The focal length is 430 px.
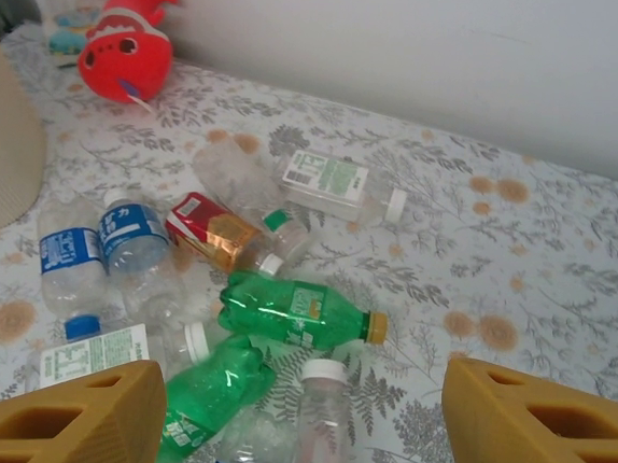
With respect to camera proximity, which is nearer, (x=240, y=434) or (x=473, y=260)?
(x=240, y=434)

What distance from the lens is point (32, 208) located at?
51.1 cm

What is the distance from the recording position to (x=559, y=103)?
1.867 feet

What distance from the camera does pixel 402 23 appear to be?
0.556 metres

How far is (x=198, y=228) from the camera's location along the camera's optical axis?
17.11 inches

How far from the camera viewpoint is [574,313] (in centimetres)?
46.0

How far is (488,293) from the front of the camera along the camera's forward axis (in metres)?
0.470

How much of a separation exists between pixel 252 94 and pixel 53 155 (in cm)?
29.0

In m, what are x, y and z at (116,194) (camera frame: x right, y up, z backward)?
(-0.217, 0.042, -0.472)

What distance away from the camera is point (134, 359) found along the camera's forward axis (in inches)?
14.78

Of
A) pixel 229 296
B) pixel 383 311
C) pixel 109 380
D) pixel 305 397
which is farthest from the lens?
pixel 383 311

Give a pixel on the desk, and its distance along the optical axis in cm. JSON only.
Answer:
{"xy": [559, 249], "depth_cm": 50.5}

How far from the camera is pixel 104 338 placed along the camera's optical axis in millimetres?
386

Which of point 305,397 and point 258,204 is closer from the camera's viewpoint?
point 305,397

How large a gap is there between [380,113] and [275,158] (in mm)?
216

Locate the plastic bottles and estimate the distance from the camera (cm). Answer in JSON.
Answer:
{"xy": [295, 311], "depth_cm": 38.7}

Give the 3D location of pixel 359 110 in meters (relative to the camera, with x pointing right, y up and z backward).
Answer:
(0.074, 0.179, -0.627)

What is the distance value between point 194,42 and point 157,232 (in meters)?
0.412

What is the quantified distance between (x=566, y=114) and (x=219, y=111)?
1.589ft
